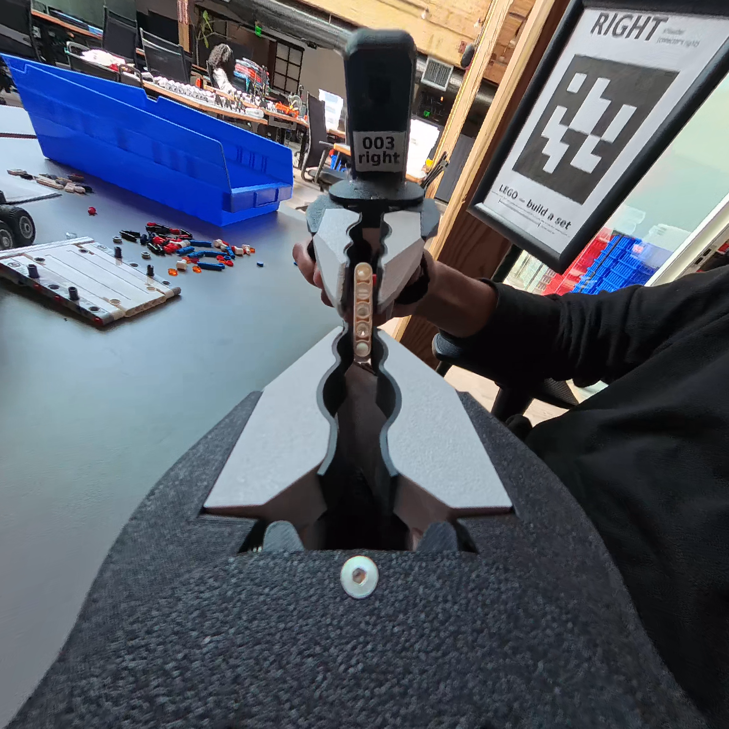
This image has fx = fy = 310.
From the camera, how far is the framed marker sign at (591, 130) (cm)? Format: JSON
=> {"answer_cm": 43.8}
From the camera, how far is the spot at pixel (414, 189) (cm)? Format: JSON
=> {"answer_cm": 23.2}
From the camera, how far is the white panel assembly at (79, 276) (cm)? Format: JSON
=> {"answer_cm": 23.5}
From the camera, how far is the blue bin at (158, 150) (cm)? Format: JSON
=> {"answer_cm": 38.4}
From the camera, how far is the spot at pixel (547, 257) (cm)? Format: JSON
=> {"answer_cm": 50.6}
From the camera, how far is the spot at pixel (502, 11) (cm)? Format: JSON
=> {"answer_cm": 364.4}
